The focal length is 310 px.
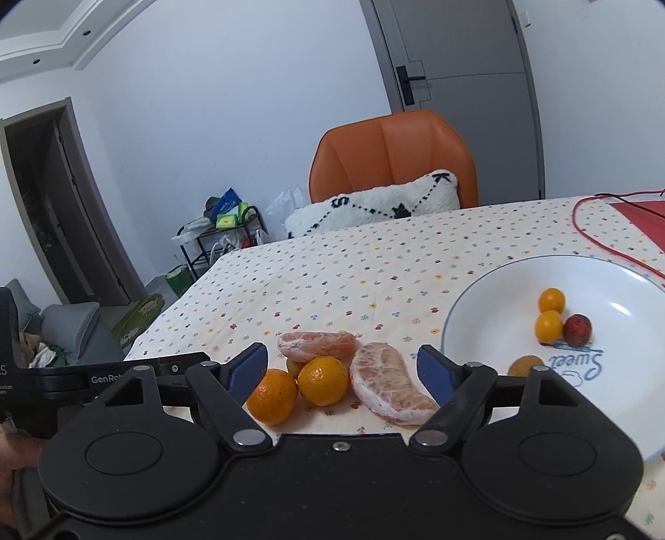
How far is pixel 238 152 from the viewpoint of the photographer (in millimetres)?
1852

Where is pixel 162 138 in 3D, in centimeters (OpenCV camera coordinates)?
(-132.1, -100.3, 185.2)

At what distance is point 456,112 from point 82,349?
91.78 inches

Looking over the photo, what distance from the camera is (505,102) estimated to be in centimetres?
139.4

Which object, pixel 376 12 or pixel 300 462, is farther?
pixel 376 12

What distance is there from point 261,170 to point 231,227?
42.4cm

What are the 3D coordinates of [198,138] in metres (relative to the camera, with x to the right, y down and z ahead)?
(-0.986, -0.935, 1.832)

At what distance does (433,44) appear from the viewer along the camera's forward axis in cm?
130.8

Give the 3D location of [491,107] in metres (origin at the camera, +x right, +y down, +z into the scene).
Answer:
(0.857, -0.948, 1.433)

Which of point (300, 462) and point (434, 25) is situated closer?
point (300, 462)

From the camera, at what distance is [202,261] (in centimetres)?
215.6

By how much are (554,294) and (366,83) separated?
1.703 meters

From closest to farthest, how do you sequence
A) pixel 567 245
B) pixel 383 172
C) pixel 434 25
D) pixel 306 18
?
pixel 567 245, pixel 383 172, pixel 434 25, pixel 306 18

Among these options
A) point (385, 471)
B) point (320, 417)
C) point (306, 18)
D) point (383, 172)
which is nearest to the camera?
point (385, 471)

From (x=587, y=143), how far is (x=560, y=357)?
135.2 cm

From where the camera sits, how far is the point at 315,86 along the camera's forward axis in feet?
5.129

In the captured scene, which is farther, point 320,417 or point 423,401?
point 320,417

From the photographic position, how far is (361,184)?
2.909ft

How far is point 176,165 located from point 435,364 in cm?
239.0

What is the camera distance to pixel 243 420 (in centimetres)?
6.1

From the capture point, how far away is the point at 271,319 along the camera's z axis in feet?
1.145

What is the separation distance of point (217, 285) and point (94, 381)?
0.354 metres

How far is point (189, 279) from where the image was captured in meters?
2.122
